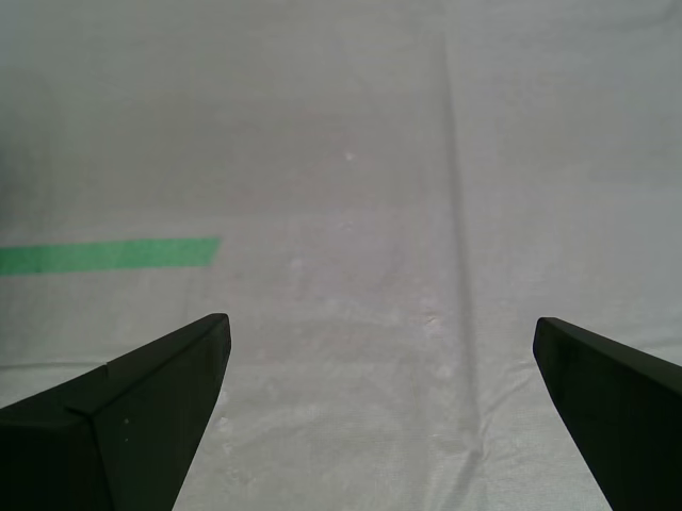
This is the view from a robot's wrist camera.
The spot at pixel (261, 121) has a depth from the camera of 0.29 meters.
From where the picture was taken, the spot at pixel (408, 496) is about 0.26 meters away.
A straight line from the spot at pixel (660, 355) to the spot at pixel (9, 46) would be 0.50 meters long.
